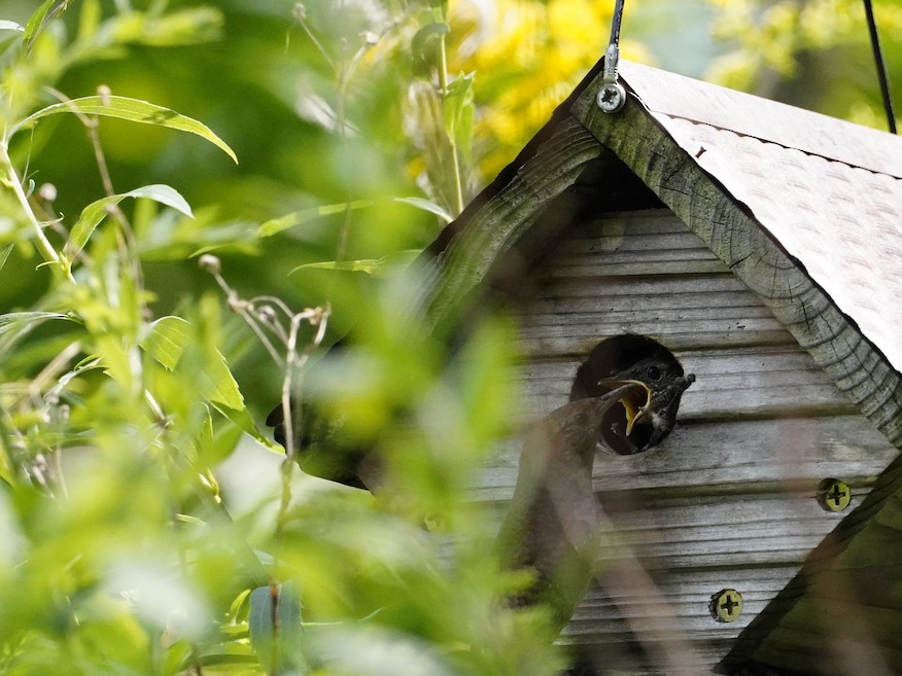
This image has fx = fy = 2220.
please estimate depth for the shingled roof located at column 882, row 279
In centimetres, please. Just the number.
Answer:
58.9
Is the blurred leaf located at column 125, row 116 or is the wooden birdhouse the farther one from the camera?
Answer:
wooden birdhouse
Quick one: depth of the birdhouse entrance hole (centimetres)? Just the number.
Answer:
63.8
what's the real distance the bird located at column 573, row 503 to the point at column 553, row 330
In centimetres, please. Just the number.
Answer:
6.8
